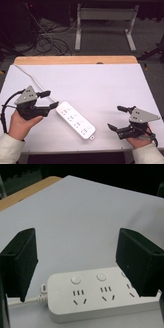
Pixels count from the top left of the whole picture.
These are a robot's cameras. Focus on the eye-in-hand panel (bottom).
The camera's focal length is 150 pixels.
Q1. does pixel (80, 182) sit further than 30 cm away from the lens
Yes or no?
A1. yes

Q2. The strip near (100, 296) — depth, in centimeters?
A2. 22.2 cm

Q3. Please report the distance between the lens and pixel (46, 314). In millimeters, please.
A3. 226 mm

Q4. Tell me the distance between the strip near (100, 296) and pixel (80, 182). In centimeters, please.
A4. 50.6 cm

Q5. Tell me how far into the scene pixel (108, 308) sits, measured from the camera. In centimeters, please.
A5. 21.2 cm

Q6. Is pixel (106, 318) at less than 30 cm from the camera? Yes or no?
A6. yes

